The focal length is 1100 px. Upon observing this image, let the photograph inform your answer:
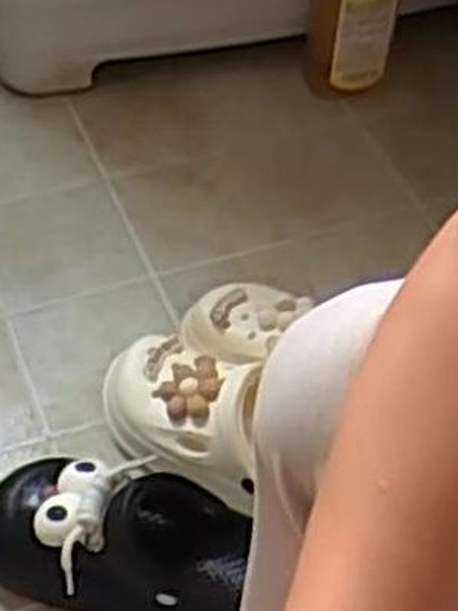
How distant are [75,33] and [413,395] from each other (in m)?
0.870

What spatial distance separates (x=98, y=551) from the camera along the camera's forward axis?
2.600ft

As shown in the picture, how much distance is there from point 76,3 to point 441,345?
0.825 metres

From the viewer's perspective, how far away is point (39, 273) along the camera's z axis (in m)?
1.063

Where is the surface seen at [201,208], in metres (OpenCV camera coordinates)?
(-0.027, -0.098, 1.106)

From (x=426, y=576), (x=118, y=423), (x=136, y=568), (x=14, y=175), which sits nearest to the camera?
(x=426, y=576)

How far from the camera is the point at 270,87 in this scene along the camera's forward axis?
4.062 feet

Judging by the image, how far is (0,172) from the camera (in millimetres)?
1152

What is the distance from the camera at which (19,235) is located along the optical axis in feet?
3.593

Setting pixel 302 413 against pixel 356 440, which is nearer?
pixel 356 440

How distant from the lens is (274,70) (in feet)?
4.114

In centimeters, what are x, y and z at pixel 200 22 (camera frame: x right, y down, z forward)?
(-3.0, -30.4, 119.1)

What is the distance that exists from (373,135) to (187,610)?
23.48 inches

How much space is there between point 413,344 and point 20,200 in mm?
814

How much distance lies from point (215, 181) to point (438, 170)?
23.9 centimetres

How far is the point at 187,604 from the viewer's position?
0.790 metres

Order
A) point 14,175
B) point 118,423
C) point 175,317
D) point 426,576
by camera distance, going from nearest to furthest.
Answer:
point 426,576, point 118,423, point 175,317, point 14,175

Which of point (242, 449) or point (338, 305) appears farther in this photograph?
point (242, 449)

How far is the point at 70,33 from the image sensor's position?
1144 mm

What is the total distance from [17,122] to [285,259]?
33.3cm

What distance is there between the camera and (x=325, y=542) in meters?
0.355

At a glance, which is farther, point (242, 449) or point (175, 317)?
point (175, 317)

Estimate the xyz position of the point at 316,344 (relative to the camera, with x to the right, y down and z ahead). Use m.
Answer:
(0.036, 0.016, 0.450)
